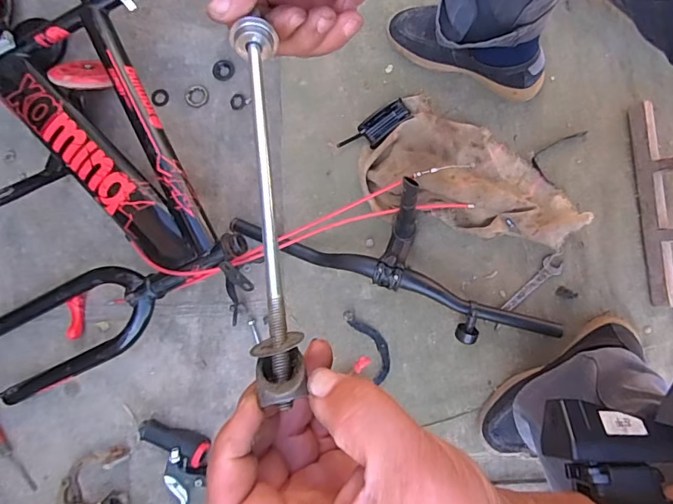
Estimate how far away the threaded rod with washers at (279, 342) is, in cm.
23.4
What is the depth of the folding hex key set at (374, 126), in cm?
76.9
